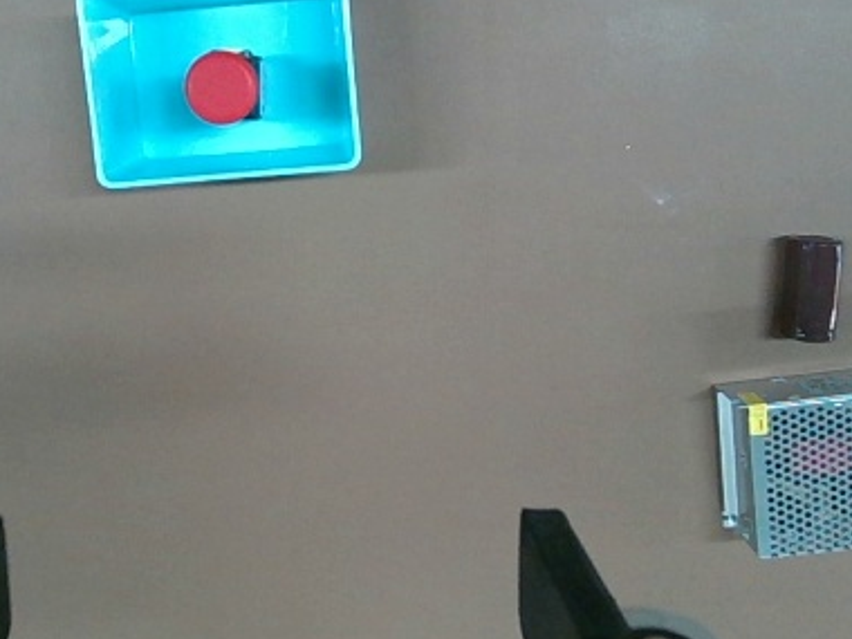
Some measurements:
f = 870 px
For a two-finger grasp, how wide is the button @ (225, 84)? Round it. 4 centimetres.
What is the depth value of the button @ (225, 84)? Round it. 45 centimetres.
